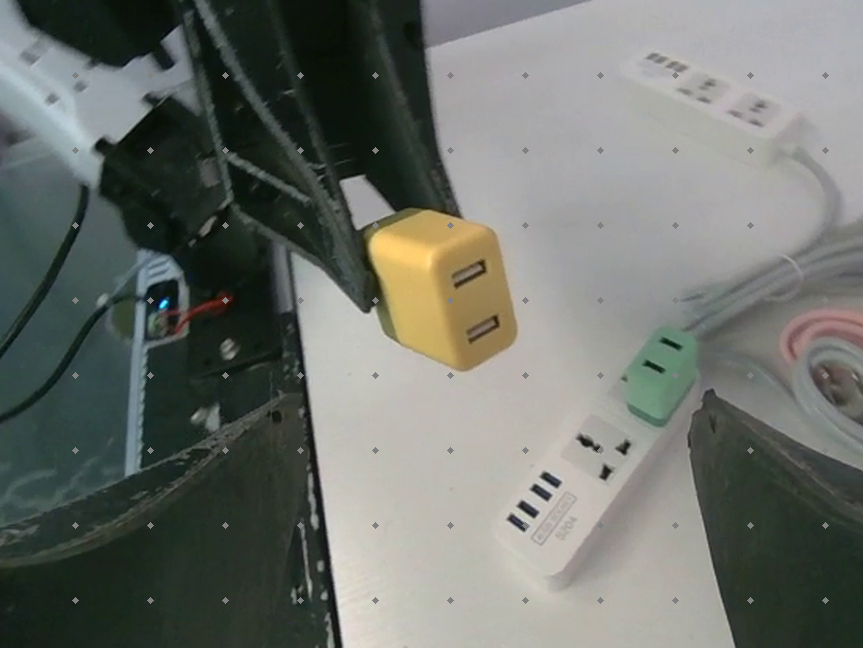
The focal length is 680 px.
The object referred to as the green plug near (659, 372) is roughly 5.7 cm long.
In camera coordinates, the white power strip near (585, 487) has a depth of 38.3 cm.
